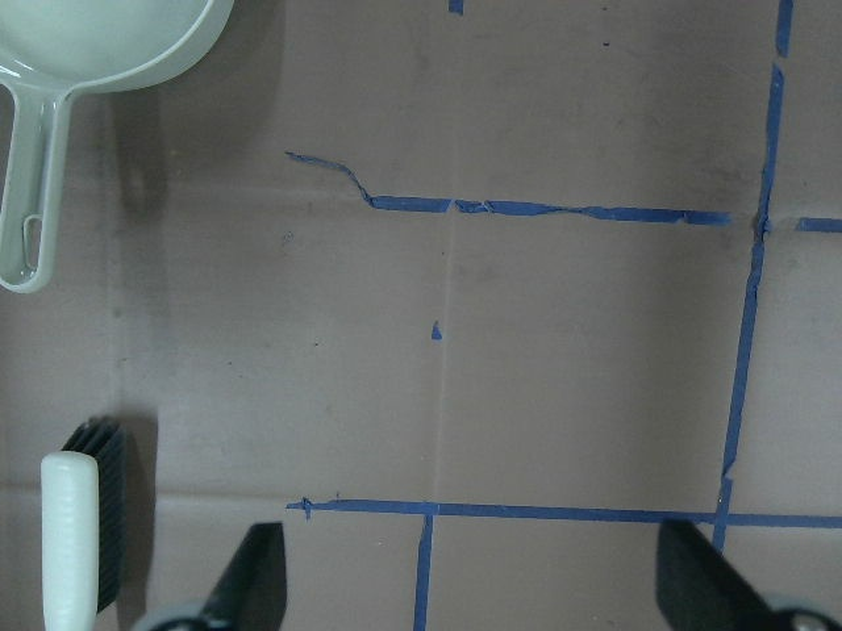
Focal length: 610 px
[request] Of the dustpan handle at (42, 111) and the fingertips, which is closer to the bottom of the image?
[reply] The fingertips
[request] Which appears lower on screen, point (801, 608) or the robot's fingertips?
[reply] Point (801, 608)
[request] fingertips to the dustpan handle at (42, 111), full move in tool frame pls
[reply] Left by 24.8 cm / up by 15.9 cm / forward by 23.4 cm
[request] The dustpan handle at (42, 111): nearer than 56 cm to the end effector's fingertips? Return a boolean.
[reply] True
